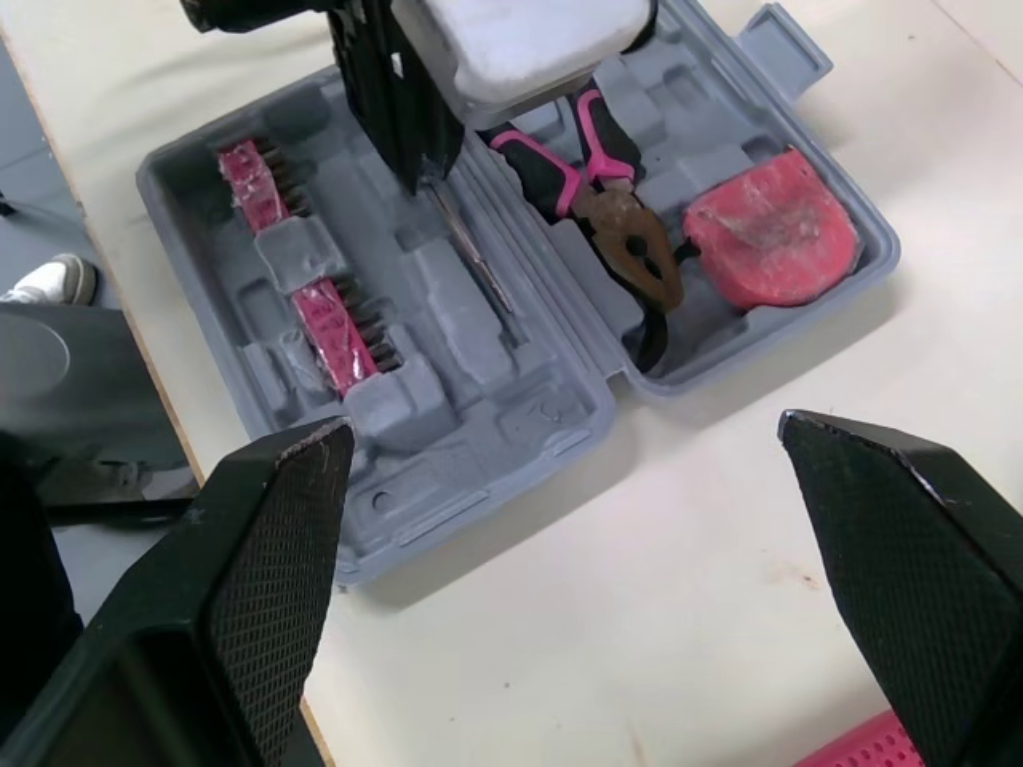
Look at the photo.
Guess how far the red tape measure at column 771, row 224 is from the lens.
Looking through the camera, the red tape measure at column 771, row 224 is about 237 millimetres away.

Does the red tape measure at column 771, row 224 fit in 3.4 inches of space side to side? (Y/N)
Y.

